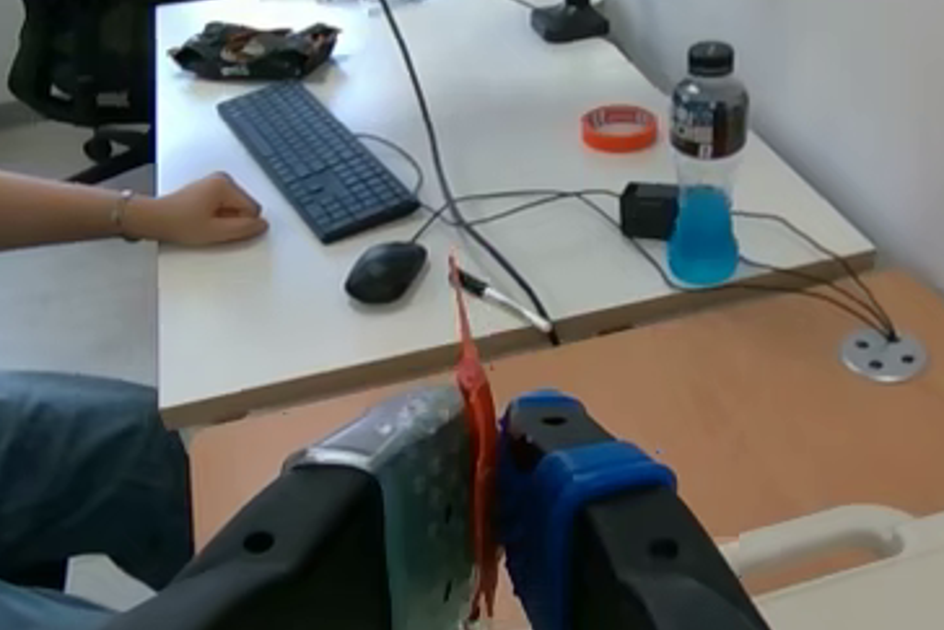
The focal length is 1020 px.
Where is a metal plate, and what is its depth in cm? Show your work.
Location: (870, 353)
Edge pixels: (841, 351), (925, 363)
Size in the image = √((925 - 841)² + (363 - 351)²) = 85 px
Actual size ≈ 7.3 cm
Distance from the camera = focal length · actual size / size in the image = 1020 · 7.3 / 85 = 87.6 cm
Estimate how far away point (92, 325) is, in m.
2.148
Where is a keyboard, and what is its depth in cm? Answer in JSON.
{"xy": [346, 193], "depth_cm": 110.2}
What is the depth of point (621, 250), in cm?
101.7
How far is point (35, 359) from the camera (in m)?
2.065
